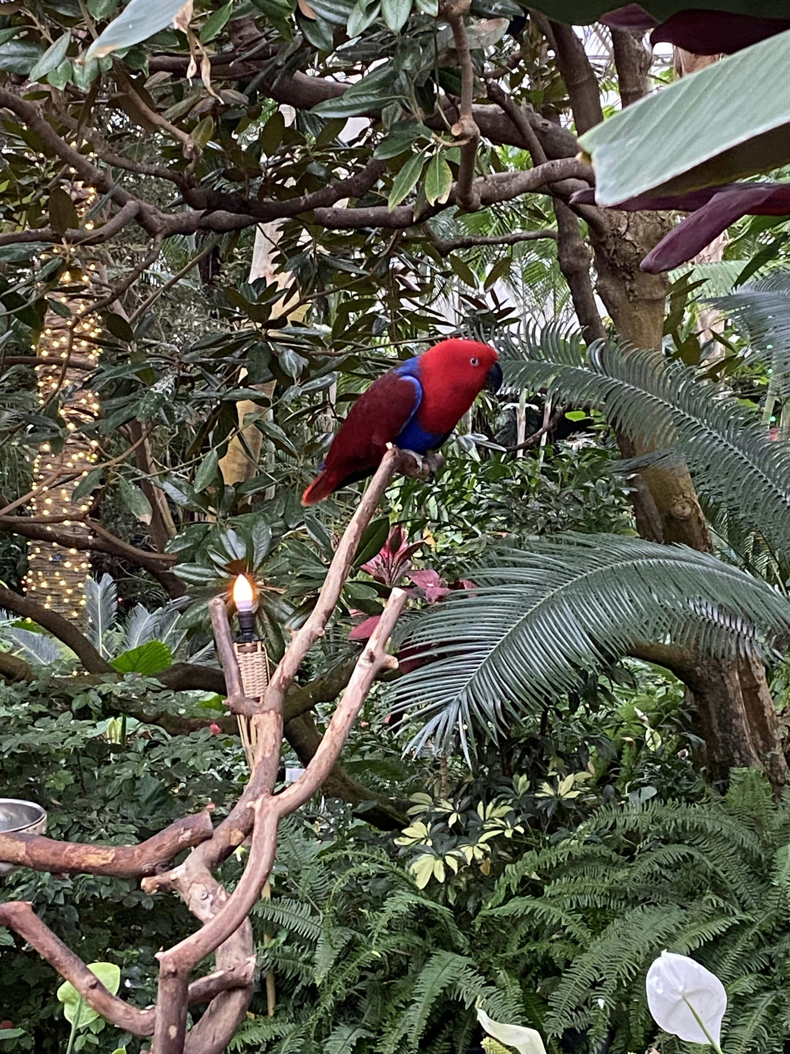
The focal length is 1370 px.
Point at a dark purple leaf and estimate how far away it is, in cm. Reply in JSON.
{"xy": [706, 225], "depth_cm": 163.0}
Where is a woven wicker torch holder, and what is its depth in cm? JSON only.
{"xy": [251, 687], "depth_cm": 228.9}
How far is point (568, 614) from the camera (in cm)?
339.0
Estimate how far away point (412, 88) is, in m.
2.701
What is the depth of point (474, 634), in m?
3.372
